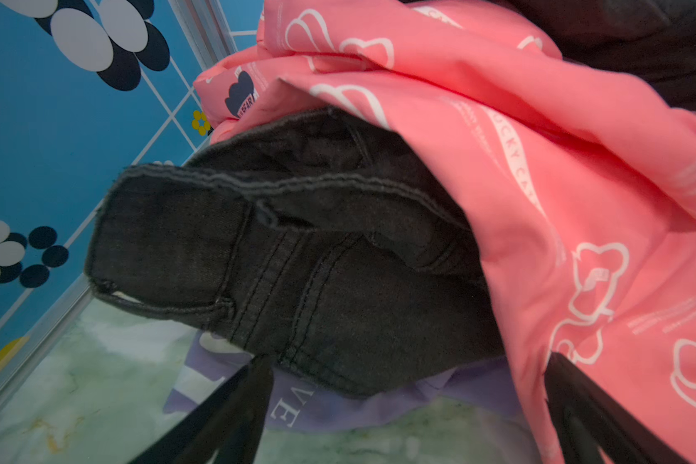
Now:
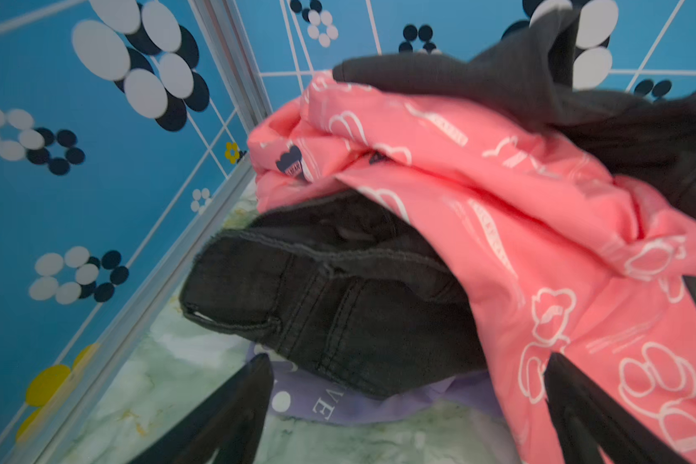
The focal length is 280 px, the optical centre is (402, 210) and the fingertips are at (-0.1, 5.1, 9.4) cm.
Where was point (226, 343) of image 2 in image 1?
[173, 333]
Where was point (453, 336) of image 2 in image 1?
[454, 317]
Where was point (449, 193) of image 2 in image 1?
[450, 95]
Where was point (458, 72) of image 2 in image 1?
out of view
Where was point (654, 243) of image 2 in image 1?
out of view
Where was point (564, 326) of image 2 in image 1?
[610, 296]
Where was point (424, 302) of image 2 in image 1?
[415, 274]
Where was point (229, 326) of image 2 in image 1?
[160, 309]
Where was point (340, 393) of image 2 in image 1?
[309, 392]
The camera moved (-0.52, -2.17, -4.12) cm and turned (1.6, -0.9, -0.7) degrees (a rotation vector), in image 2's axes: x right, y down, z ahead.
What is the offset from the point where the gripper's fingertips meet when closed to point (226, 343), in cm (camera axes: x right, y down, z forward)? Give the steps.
In image 1: (173, 333)
Lens distortion: small
Corrected for the turn = (173, 333) rotated by (-1.6, 0.9, 0.7) degrees = (176, 338)
Shift in x = 176 - 226 = -50 px
Pixels from centre = 176 - 402 = -226 px
Depth = (focal length * move right - pixels from centre * move ahead) / shift = (280 * (-0.52) - (-226) * (-4.12)) / (-50) = (-145.6 - 931.12) / (-50) = -1076.72 / (-50) = 21.5 cm
Right of the camera: about -13.7 cm
Down from the camera: about 9.7 cm
Offset = (right, down, depth) - fingertips = (-13.7, 9.7, 21.5) - (-0.1, 5.1, 9.4) = (-13.6, 4.6, 12.1) cm
Would closing now pinch that exact spot? no
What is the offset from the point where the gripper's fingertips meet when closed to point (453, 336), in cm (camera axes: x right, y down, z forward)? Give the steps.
In image 1: (454, 317)
Lens distortion: small, but non-square pixels can throw off triangulation
Depth: about 17.0 cm
Right of the camera: about 3.1 cm
Down from the camera: about 7.2 cm
Offset = (right, down, depth) - fingertips = (3.1, 7.2, 17.0) - (-0.1, 5.1, 9.4) = (3.2, 2.1, 7.6) cm
Would closing now pinch that exact spot? no
